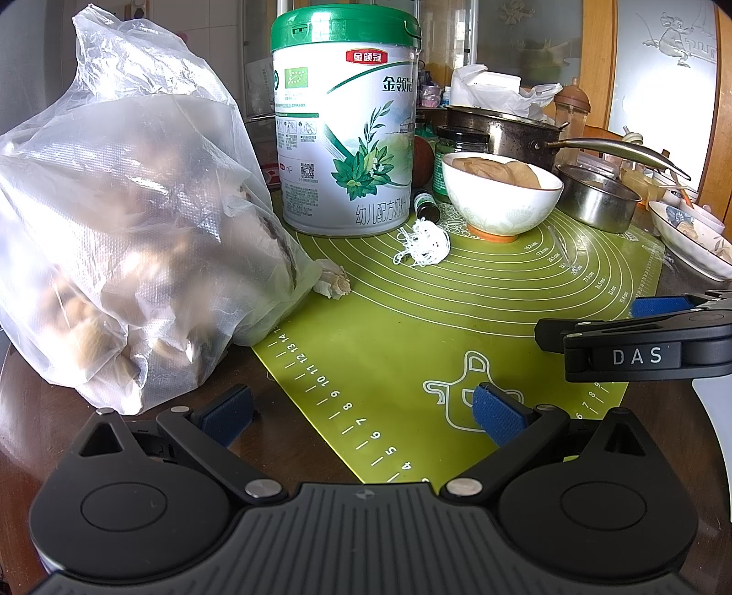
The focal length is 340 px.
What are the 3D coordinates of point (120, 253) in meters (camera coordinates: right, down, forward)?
(-0.099, -0.022, 0.112)

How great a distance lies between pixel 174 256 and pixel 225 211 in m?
0.031

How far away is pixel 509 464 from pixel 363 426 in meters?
0.088

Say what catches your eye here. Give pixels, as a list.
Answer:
- clear plastic bag [128,237]

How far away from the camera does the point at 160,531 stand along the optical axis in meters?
0.043

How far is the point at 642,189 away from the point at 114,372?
775 mm

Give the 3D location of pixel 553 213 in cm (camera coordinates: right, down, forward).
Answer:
(23.9, -11.9, 37.3)

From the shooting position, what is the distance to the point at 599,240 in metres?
0.319

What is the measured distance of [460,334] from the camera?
0.195 m

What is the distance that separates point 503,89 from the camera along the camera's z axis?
1.611ft

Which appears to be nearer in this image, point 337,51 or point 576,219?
point 337,51

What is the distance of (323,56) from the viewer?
19.7 cm

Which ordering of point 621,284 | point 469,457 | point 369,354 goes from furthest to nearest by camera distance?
1. point 621,284
2. point 369,354
3. point 469,457

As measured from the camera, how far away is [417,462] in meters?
0.133

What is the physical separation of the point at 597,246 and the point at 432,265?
212 millimetres

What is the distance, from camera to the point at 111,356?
0.393ft

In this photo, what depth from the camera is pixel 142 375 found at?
13.1 cm

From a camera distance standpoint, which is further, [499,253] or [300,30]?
[499,253]
